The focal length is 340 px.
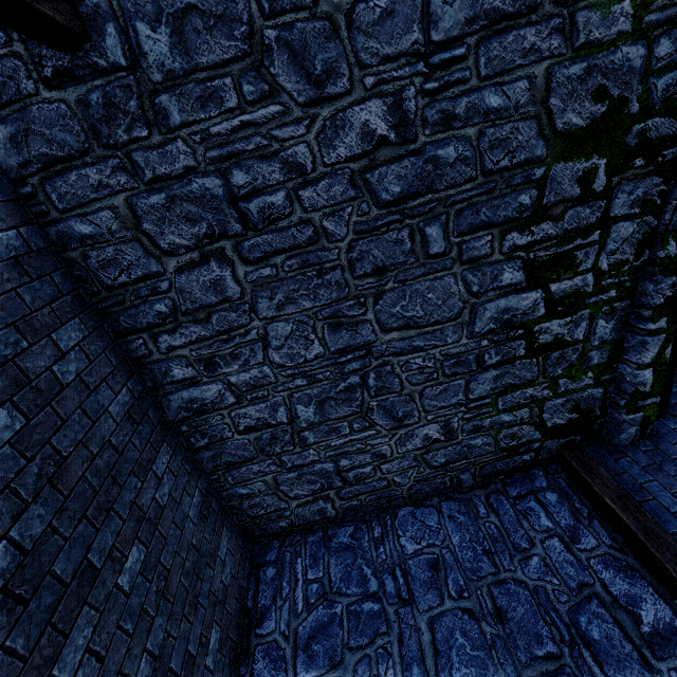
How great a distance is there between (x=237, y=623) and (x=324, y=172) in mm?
4939

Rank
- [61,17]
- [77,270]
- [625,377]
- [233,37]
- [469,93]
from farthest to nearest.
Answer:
[625,377], [77,270], [469,93], [233,37], [61,17]

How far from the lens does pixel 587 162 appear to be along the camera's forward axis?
9.84 ft

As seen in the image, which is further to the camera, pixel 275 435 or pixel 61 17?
pixel 275 435

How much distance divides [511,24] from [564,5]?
1.31ft

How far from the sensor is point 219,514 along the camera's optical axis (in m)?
4.23

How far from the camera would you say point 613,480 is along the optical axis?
13.3 feet

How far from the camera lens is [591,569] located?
3.66 metres

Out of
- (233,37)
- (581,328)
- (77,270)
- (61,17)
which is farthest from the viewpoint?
(581,328)

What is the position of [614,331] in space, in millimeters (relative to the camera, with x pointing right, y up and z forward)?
(3139, 78, 3855)

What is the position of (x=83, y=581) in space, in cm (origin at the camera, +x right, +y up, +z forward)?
(-172, -163, 228)

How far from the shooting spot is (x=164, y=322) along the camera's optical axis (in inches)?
129

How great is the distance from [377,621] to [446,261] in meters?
3.97

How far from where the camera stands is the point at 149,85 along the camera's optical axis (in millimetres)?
2453

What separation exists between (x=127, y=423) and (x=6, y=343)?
118 centimetres

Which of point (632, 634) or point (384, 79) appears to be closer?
point (384, 79)

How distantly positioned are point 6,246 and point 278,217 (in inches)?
77.6

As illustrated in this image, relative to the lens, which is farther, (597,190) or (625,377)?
(625,377)

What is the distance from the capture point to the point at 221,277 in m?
3.13

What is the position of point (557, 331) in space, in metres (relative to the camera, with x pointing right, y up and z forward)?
(2.45, 0.08, 3.78)

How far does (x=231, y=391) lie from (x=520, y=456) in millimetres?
3935

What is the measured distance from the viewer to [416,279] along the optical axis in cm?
333

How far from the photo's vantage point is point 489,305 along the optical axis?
3541 millimetres
